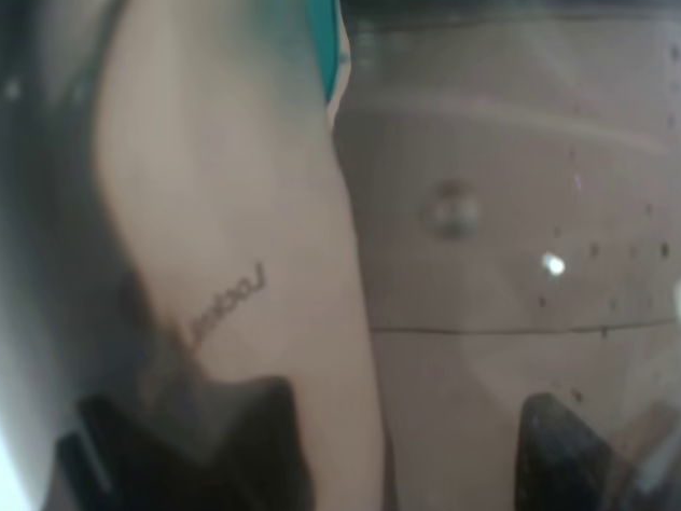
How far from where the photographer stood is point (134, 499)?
3.53 inches

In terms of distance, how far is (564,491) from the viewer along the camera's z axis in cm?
9.5

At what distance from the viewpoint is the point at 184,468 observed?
10.7 cm

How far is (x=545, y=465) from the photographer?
10.2 cm

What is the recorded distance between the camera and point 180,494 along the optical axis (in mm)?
105
